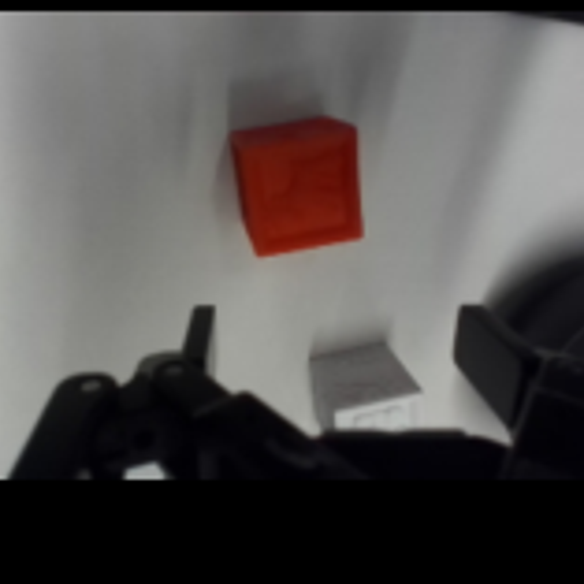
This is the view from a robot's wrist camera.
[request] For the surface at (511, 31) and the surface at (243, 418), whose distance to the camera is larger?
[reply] surface at (511, 31)
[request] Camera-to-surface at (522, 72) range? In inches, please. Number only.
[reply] 10.0
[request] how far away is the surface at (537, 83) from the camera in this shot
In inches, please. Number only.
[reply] 10.2
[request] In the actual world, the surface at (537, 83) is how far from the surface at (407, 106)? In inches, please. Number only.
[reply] 3.1
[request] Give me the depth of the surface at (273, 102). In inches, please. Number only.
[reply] 9.2
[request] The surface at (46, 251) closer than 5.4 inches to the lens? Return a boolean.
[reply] false
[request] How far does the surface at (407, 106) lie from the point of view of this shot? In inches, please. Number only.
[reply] 9.8
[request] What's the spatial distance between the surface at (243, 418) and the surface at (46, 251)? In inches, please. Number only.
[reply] 8.1
